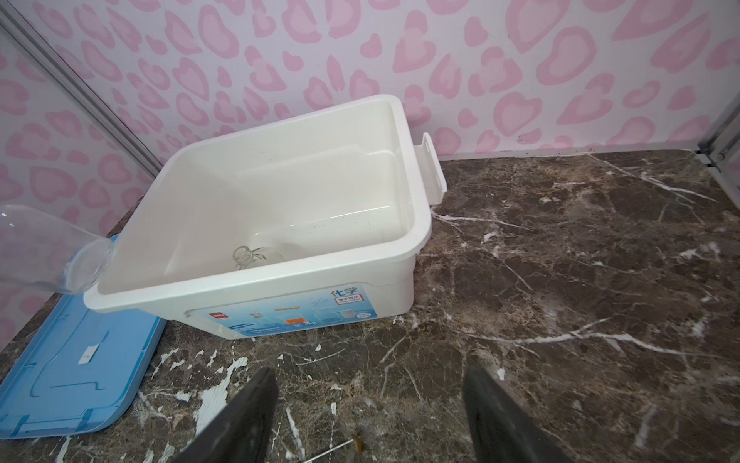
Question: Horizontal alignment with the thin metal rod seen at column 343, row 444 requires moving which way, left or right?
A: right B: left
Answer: B

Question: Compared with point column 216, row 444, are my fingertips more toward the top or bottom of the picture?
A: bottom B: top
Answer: B

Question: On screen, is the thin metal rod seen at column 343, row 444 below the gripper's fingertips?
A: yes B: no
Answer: A

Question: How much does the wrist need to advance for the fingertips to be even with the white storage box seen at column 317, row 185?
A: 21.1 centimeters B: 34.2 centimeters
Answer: B

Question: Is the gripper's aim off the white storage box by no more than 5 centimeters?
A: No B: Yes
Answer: A

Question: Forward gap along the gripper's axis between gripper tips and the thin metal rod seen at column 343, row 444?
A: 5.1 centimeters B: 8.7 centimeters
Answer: B

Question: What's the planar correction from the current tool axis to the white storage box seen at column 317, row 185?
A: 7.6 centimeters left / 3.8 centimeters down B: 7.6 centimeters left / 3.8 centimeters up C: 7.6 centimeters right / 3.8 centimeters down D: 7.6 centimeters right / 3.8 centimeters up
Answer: A

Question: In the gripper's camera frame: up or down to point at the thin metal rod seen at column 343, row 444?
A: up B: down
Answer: B

